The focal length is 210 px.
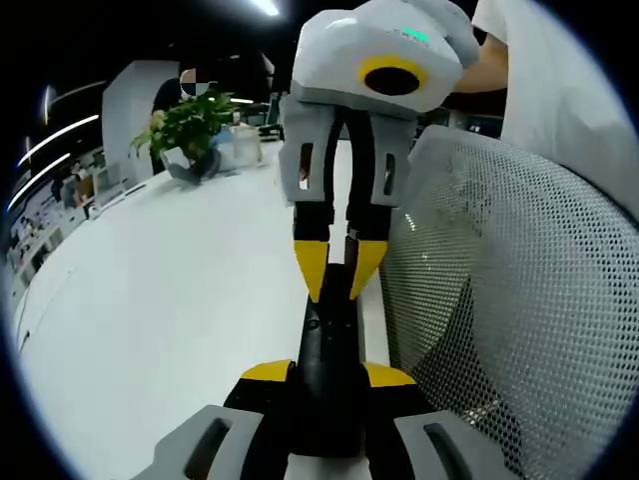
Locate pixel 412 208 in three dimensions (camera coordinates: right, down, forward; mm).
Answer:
(94, -58, 228)

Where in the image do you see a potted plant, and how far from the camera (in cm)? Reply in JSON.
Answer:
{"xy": [190, 124], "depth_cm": 41.7}

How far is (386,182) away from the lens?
4.90 inches

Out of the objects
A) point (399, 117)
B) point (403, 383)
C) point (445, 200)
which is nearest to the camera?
point (403, 383)

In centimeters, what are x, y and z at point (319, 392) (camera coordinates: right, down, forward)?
(-0.6, 6.6, 8.9)

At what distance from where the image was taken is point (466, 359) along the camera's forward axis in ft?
0.405

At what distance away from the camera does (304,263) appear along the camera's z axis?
127 millimetres

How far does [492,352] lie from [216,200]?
475 mm

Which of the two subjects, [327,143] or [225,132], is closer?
[327,143]

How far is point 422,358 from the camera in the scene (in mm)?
154

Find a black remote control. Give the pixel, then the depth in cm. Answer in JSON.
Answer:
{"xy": [325, 345], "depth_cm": 11.1}

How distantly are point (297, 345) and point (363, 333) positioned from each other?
0.161ft

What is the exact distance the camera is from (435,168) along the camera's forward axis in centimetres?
20.7

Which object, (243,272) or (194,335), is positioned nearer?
(194,335)

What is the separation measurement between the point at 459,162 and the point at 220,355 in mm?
280

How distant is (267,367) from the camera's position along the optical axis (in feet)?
0.306

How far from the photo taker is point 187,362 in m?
0.115

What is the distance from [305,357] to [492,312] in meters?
0.136

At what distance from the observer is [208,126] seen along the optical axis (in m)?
0.460

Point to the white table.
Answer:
(149, 300)
